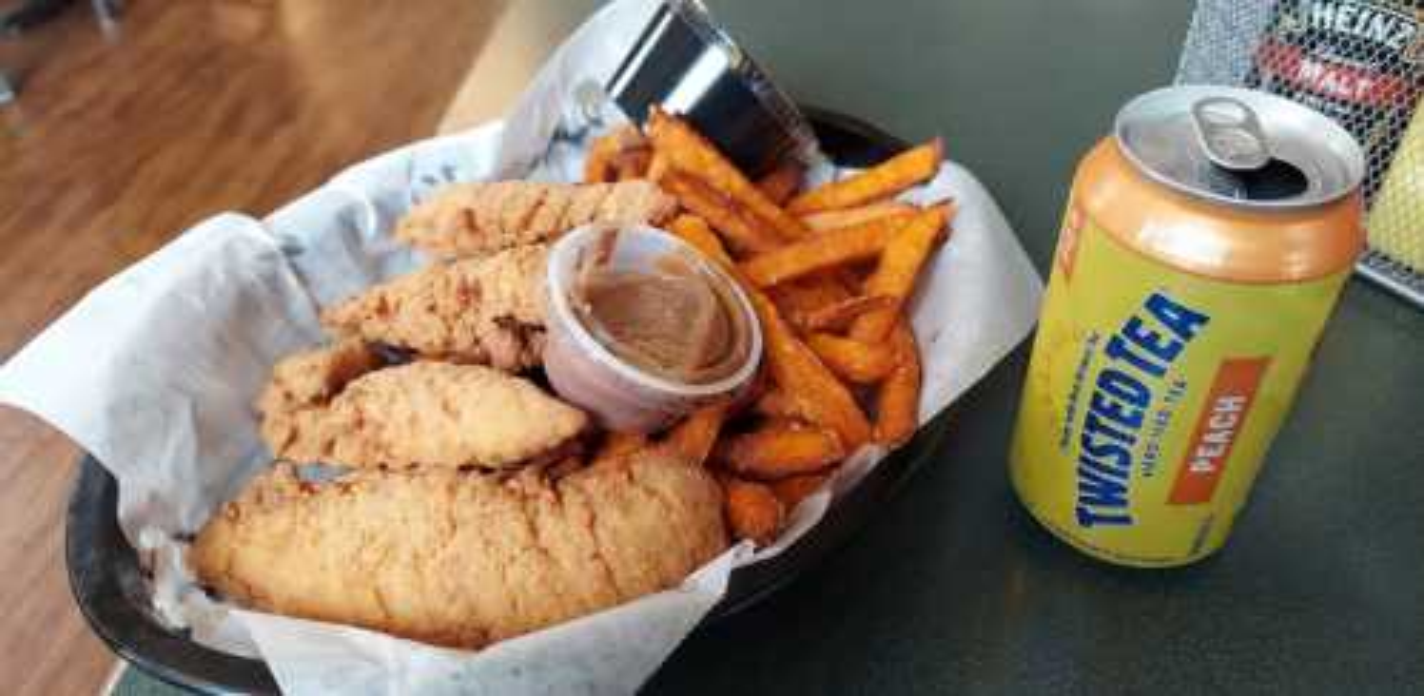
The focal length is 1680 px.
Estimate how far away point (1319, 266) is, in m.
0.373
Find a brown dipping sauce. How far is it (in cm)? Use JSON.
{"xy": [663, 318], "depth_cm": 48.7}
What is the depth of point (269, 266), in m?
0.557
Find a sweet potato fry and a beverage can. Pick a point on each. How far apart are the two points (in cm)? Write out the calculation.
Sweet potato fry: at (820, 252), depth ≈ 51.7 cm
Beverage can: at (1182, 315), depth ≈ 38.3 cm
Gap in the image plane ≈ 7.7 cm
Depth gap = 51.7 − 38.3 = 13.4 cm
Straight-line distance = √(gap in the image plane² + depth gap²) = √(7.7² + 13.4²) = 15.5 cm
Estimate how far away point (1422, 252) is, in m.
0.511
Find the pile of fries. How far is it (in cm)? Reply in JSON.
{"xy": [803, 306], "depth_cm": 52.8}
